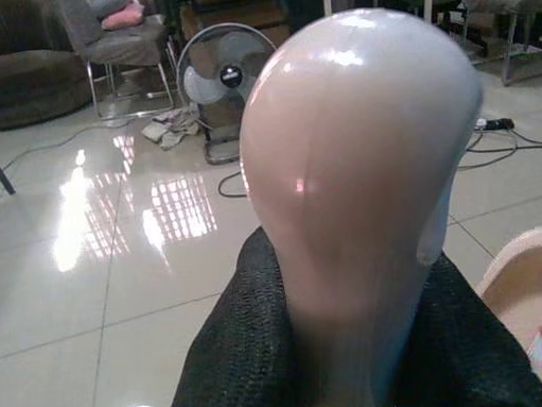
3D distance between the spot at (99, 377) and the spot at (88, 390): 0.031 metres.
nearest pick (the spot at (85, 237), the spot at (112, 282)): The spot at (112, 282).
the spot at (417, 124) depth value: 0.060 metres.
depth to the spot at (99, 377): 0.958 metres.
the spot at (117, 323) observed depth: 1.059 metres.
sensor-to-spot at (88, 390) distance: 0.941 metres.
the spot at (420, 101) camera distance: 0.060 metres.
